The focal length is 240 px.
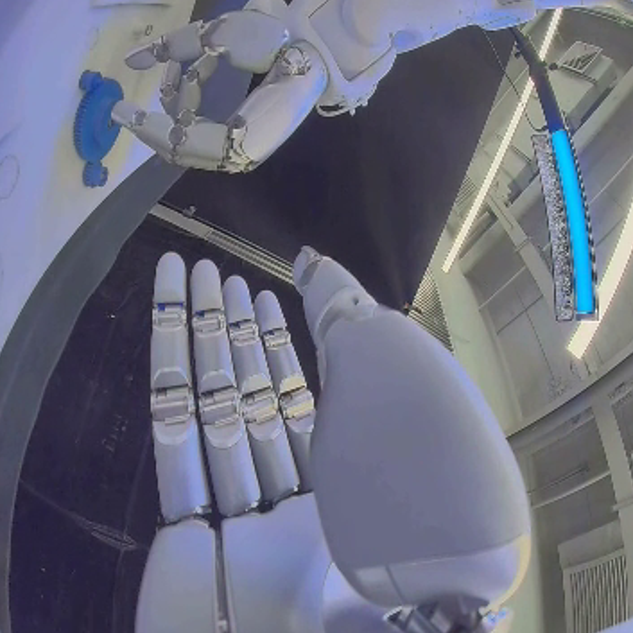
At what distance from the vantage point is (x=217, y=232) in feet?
3.12

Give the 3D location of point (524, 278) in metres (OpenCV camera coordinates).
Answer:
(2.180, -0.381, 1.960)

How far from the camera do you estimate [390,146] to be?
0.78 metres

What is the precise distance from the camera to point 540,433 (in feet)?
4.14

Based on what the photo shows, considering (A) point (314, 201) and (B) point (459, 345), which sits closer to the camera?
(A) point (314, 201)

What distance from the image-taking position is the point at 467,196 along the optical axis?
2581 mm

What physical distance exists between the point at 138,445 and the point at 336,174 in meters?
0.95

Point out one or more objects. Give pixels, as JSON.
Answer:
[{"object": "gear", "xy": [99, 119]}]

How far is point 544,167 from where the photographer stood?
0.36m

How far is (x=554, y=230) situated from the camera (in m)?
0.36

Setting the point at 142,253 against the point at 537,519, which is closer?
the point at 142,253

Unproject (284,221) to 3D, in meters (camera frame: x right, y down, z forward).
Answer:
(-0.133, -0.307, 0.956)

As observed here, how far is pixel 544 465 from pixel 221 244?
8.334 ft

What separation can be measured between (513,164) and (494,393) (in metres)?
2.52

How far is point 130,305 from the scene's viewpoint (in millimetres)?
684

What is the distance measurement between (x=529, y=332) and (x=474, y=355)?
2.545 ft

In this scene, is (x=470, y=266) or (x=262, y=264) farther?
(x=470, y=266)

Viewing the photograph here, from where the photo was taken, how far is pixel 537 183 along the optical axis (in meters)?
1.94
